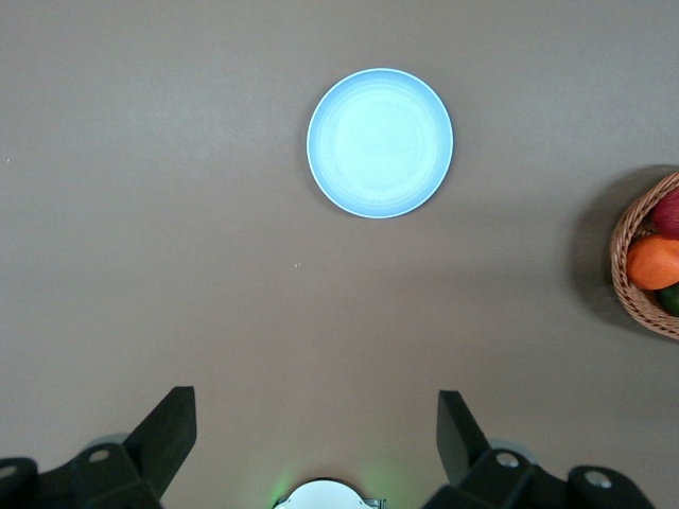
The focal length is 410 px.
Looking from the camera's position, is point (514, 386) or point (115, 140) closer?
point (115, 140)

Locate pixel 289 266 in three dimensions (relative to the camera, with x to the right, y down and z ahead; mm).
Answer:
(-82, 12, 631)

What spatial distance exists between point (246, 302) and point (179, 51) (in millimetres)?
373

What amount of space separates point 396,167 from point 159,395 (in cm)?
54.0

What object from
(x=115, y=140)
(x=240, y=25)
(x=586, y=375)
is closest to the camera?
(x=240, y=25)

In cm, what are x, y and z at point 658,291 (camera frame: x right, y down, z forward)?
(45.3, 4.6, 58.5)

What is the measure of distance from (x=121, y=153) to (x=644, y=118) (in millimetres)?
744

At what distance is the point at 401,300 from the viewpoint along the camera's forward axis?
637 mm

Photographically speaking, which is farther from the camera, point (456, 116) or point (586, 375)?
point (586, 375)

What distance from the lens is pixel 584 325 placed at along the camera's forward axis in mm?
637

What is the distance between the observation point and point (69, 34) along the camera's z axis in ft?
1.853

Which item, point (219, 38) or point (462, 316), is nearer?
point (219, 38)

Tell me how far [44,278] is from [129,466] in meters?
0.694

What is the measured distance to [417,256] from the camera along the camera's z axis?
62.0 cm

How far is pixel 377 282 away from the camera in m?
0.632

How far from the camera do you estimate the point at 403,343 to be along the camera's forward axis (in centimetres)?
65.4

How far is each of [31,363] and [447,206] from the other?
729 millimetres

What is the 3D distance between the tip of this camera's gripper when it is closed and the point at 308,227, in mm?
467

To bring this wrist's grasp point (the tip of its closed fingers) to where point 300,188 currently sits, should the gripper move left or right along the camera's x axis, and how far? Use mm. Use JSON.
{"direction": "left", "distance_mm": 51}

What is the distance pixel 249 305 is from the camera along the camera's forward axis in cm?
64.9

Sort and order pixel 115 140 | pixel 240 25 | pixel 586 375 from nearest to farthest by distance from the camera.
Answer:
pixel 240 25 < pixel 115 140 < pixel 586 375

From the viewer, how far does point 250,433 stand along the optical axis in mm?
704

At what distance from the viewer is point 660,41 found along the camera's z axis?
0.541 m

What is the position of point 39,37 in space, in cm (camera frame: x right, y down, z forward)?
(-42.1, -30.7, 56.7)

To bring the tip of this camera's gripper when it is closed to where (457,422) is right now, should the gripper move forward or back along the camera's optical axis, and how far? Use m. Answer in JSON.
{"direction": "back", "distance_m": 0.038}

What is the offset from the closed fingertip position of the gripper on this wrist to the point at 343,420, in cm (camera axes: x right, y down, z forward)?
(1.1, 21.0, 52.7)

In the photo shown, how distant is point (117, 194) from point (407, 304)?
47.2 centimetres
